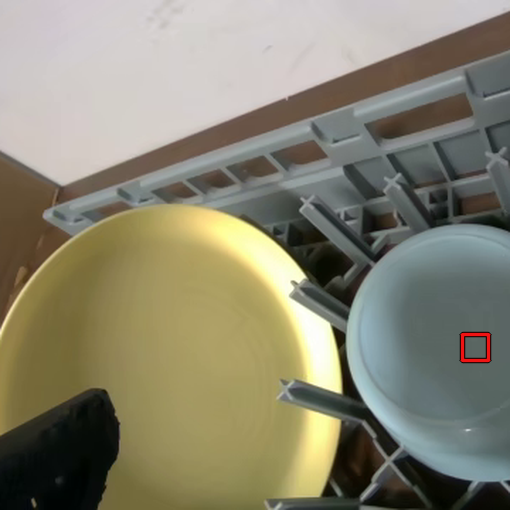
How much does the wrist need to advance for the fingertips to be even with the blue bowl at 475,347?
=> ~7.7 centimeters
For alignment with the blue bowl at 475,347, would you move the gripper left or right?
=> Right
